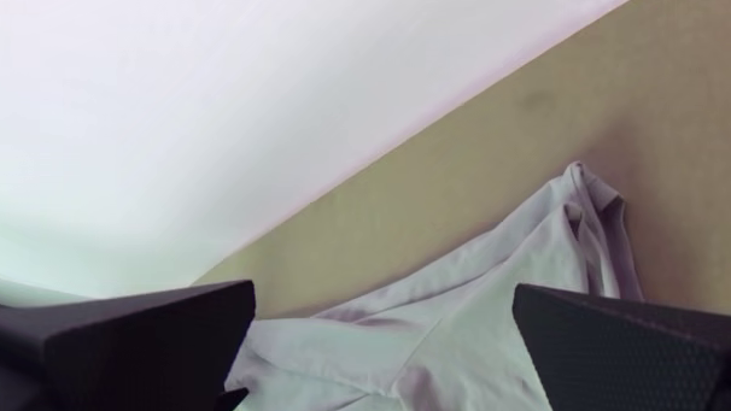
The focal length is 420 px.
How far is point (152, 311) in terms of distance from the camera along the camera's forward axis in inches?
2.57

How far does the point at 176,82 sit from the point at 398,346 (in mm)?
343

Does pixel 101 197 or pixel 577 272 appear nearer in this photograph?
pixel 577 272

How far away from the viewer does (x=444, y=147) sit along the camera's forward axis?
15.91 inches

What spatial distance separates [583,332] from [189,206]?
0.616 m

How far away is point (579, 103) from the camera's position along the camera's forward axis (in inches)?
11.61

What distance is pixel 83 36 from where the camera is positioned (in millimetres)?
293

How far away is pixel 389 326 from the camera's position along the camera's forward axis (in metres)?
0.412

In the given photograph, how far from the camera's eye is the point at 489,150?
0.360 meters

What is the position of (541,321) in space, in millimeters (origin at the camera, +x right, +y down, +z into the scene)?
(42, 29, 92)

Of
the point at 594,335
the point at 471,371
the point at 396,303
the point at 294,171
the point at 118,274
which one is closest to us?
the point at 594,335

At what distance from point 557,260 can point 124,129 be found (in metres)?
0.459

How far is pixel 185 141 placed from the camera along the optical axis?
0.459 m

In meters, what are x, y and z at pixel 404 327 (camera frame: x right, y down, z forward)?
(0.038, 0.120, 0.395)

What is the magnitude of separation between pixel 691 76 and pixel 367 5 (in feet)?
0.870

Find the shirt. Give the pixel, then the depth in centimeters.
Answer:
(485, 335), 32.4 centimeters

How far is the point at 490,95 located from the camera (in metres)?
0.369

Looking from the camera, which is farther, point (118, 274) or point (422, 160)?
point (118, 274)
